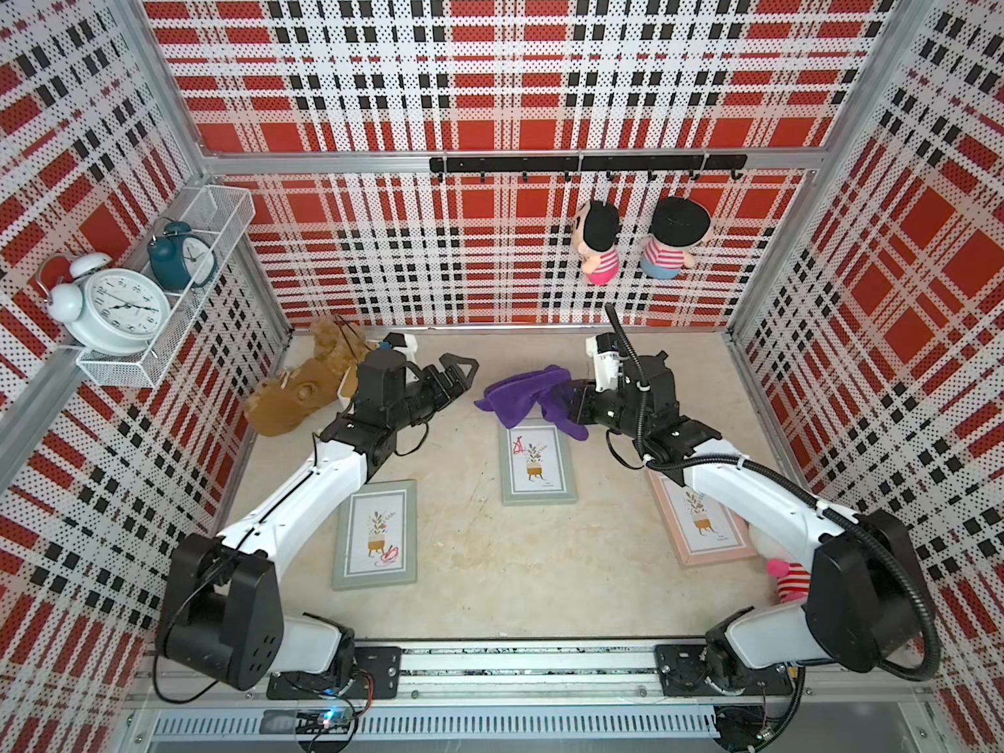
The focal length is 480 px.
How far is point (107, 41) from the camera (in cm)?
71.7
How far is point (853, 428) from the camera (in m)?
0.883
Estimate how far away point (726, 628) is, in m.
0.647
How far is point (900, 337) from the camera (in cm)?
79.2
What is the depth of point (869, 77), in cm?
80.0
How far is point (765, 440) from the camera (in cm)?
104.2
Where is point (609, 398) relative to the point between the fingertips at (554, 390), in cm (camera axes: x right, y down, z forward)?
7.0, 1.0, -10.6
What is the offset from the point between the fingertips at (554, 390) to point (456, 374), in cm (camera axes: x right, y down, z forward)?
-16.3, -2.7, -10.3
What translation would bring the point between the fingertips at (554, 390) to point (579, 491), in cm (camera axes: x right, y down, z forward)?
6.5, 20.5, 11.0
